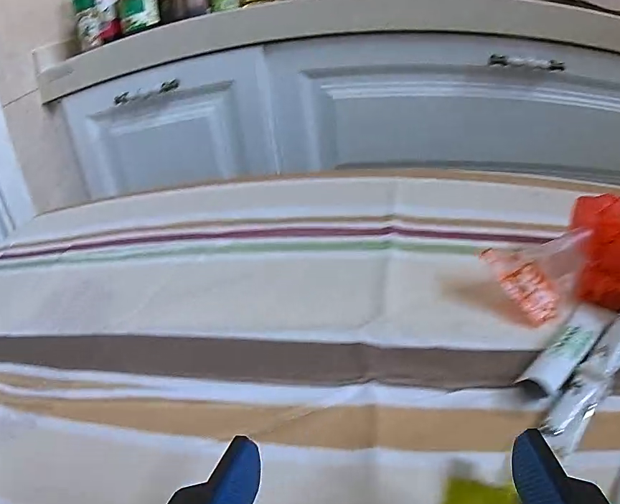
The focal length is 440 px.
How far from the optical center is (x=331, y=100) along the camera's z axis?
0.66 m

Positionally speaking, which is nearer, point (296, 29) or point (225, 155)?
point (296, 29)

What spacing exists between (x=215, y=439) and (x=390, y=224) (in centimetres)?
20.5

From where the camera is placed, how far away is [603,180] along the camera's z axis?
653 mm

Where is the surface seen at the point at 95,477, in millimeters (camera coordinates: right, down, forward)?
(-107, 99, 172)

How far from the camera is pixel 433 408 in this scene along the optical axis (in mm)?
181

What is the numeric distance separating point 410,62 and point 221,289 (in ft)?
1.61

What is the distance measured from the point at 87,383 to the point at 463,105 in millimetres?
623

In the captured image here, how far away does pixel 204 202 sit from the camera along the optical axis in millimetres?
409

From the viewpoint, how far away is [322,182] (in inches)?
16.07

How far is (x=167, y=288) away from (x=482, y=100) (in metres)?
0.55

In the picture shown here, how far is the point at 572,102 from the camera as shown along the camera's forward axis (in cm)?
59.2

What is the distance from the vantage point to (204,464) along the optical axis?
17.3 centimetres

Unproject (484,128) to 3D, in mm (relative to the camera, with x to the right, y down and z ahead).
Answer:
(266, -206, 646)

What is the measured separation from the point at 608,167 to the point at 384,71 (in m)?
0.42

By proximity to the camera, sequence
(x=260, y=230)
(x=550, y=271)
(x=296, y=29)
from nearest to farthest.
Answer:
(x=550, y=271), (x=260, y=230), (x=296, y=29)

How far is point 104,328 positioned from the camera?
0.27m

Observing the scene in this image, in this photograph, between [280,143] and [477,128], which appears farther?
[280,143]

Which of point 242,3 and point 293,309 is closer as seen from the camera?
point 293,309

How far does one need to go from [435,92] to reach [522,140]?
0.537 feet

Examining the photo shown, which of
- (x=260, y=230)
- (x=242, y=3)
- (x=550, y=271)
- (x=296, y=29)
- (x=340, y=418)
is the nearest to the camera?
(x=340, y=418)

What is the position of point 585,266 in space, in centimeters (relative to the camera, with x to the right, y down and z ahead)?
(16.3, 0.3, 22.7)

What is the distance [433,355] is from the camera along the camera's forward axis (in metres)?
0.21
